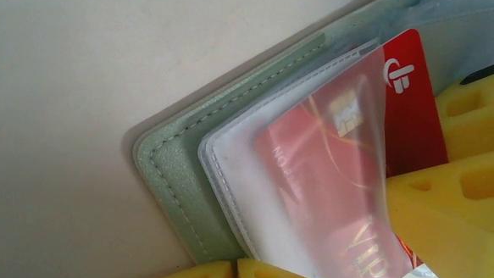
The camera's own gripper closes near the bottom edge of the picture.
Determine, in the wrist camera frame, whether the TCP must shift up or down to point straight at the red card at (413, 117). Answer: up
Determine, in the wrist camera frame, whether the TCP must shift up or down to point straight at the card holder at (180, 168). Answer: up
is the red card at (413, 117) on the gripper's right side
True or false? Answer: true
